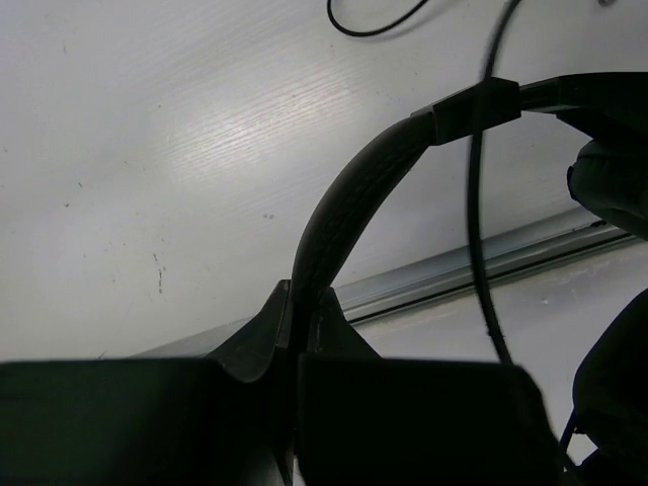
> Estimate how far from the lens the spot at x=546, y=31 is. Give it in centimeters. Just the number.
28.0
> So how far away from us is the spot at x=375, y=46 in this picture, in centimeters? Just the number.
29.5
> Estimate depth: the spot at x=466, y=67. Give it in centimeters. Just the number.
29.3
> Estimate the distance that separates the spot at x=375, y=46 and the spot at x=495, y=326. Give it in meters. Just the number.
0.251
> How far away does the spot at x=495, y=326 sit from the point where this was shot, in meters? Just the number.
0.345
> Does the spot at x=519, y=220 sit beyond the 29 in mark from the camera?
no
